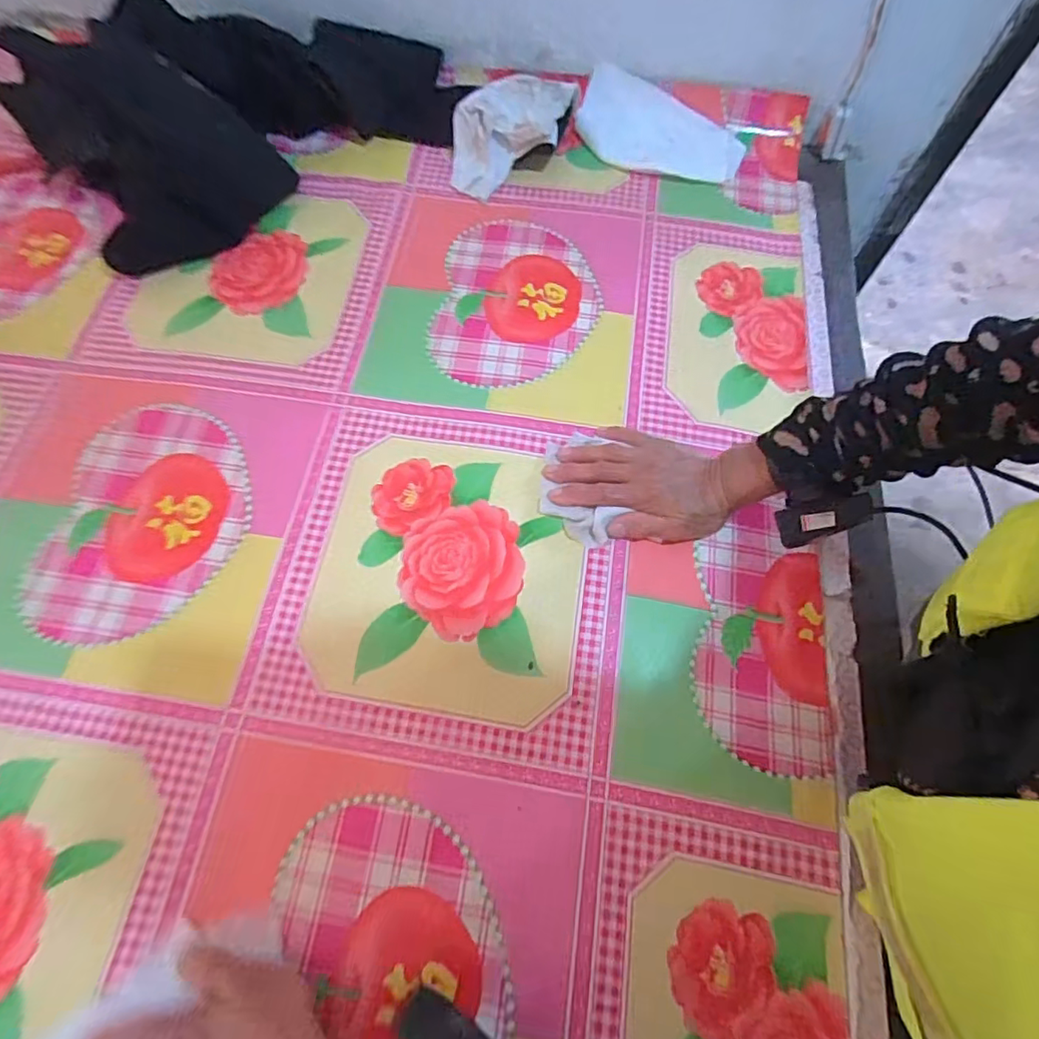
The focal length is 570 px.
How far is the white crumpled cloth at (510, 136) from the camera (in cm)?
68.9
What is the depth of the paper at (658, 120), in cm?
70.2
